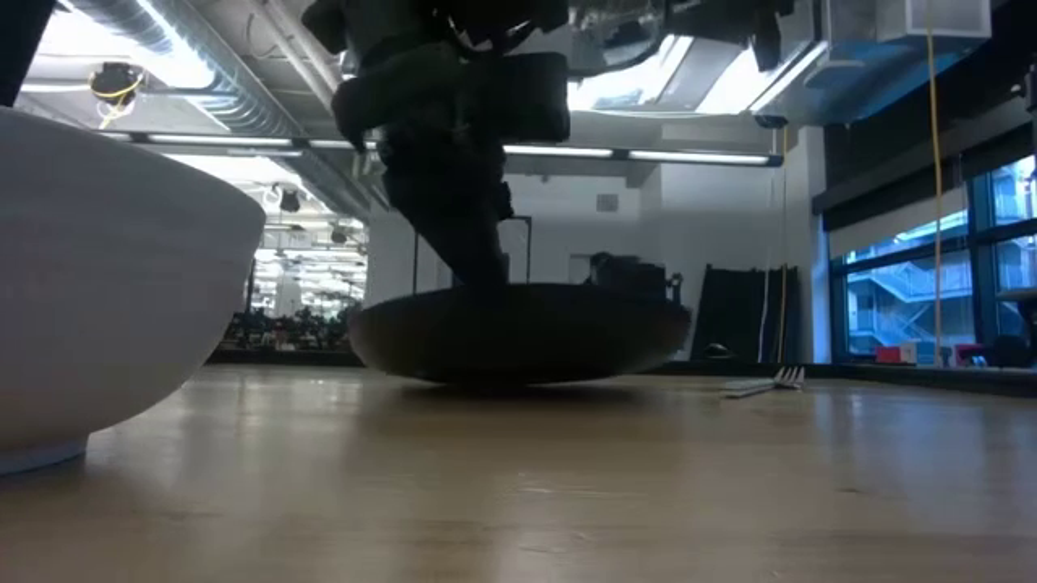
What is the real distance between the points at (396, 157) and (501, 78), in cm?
7.1
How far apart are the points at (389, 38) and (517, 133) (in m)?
0.087
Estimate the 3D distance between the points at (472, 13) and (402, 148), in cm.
10.0
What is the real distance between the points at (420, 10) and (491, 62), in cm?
5.6
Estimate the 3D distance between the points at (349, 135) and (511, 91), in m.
0.102
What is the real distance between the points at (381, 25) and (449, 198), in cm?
10.4
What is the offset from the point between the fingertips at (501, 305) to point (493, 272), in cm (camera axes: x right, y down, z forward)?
-0.4, -1.7, -0.5
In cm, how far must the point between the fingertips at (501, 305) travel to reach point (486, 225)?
4.3
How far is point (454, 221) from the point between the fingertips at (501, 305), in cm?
5.1
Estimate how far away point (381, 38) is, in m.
0.289
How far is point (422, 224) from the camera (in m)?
0.275
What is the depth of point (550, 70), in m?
0.281
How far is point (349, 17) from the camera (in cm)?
30.1
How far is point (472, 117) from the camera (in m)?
0.277
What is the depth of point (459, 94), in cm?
24.6
